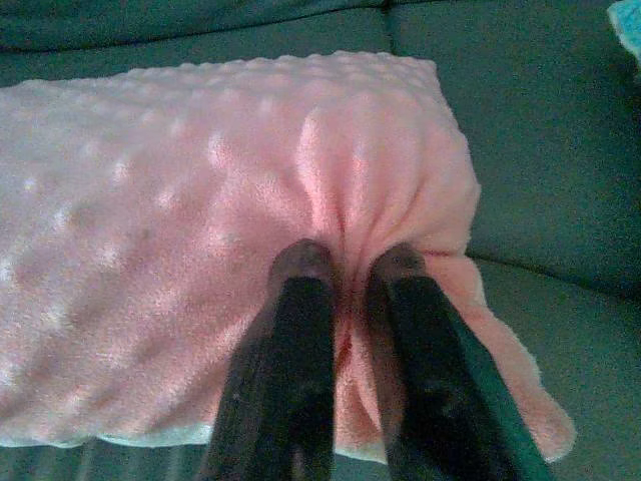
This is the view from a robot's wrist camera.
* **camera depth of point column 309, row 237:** 10.2 cm
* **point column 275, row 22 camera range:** 36.6 cm
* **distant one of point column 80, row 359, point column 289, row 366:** Point column 80, row 359
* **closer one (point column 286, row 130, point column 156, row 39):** Point column 286, row 130
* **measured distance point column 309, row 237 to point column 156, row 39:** 35.1 cm
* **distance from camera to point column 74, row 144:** 12.3 cm
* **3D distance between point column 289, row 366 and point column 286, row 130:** 7.3 cm
